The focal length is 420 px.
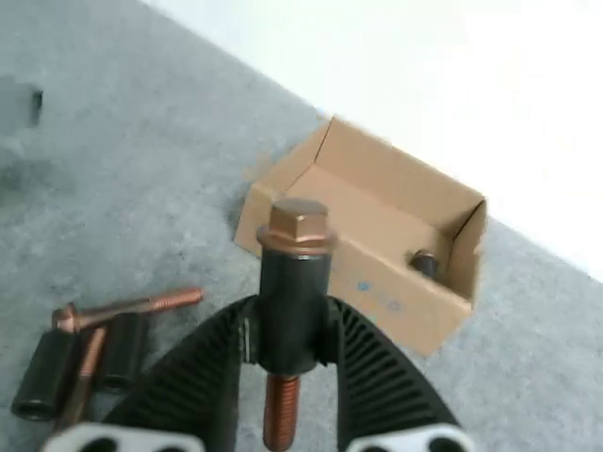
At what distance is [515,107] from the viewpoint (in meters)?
0.395

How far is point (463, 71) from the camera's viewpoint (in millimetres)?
404

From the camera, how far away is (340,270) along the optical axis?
0.861 ft

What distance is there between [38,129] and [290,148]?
0.205 metres

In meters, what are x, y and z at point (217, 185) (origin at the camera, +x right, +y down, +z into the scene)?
(-0.074, -0.032, 0.331)

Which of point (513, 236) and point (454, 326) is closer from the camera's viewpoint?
point (454, 326)

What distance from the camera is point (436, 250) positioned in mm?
364

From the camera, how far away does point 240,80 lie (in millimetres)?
485

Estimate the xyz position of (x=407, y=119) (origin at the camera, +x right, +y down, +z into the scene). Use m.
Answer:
(0.100, -0.113, 0.449)

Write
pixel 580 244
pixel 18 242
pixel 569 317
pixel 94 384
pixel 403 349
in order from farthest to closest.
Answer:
pixel 580 244 > pixel 569 317 > pixel 403 349 > pixel 18 242 > pixel 94 384

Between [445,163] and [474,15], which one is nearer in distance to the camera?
[474,15]

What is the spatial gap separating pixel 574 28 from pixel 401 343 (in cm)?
29.6

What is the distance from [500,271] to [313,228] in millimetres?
320

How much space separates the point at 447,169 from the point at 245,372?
12.59 inches

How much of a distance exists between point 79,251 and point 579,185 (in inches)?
16.26

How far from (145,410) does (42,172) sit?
258mm

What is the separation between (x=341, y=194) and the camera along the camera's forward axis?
0.377 meters

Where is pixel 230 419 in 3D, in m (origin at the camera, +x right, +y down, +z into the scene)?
(-0.016, 0.037, 0.082)

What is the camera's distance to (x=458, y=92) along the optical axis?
41.4cm

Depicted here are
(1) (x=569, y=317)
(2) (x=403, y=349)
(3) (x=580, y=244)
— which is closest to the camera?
(2) (x=403, y=349)

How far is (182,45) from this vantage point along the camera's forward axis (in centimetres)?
50.2

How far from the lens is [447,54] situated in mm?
405

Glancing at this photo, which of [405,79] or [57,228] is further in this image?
[405,79]
